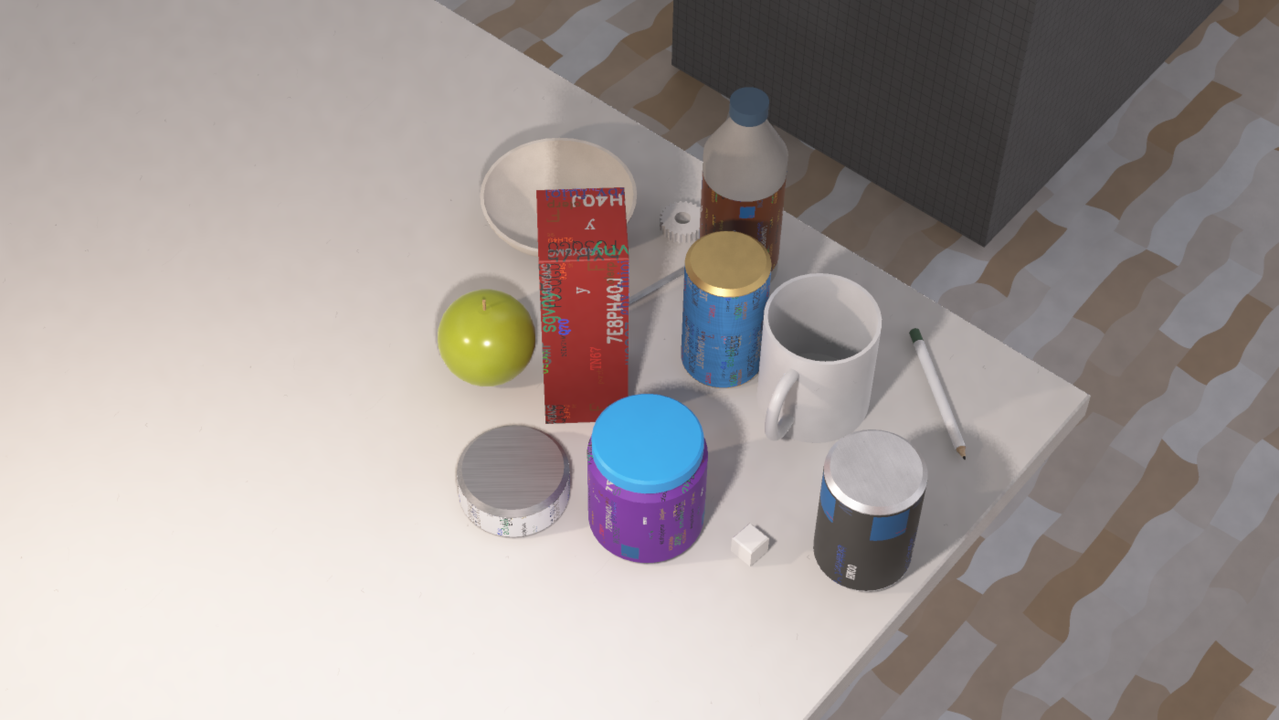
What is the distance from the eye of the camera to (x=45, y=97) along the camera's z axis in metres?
1.865

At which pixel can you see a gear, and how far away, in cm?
(678,228), 176.2 cm

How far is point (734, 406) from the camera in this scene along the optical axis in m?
1.661

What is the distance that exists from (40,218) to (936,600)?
3.800 feet

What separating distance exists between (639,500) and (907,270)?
1.327 meters

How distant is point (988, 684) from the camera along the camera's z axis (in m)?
2.381

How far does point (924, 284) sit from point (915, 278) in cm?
1.5

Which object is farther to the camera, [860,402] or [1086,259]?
[1086,259]

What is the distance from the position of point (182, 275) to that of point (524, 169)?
301 millimetres

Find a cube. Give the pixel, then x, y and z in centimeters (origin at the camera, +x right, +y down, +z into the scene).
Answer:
(749,544), at (8.2, 13.7, 155.8)

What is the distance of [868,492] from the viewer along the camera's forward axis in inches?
58.21

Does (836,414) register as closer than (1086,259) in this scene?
Yes

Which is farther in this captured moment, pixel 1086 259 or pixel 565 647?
pixel 1086 259

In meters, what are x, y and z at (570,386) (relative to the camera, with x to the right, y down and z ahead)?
(-0.053, 0.020, 1.611)

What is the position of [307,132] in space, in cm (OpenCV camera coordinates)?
(-29.1, -19.9, 184.1)

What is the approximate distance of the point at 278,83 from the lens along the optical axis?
187.8 centimetres

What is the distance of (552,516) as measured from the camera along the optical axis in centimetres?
157.9

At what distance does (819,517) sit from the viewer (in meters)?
1.529

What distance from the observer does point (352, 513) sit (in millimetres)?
1595
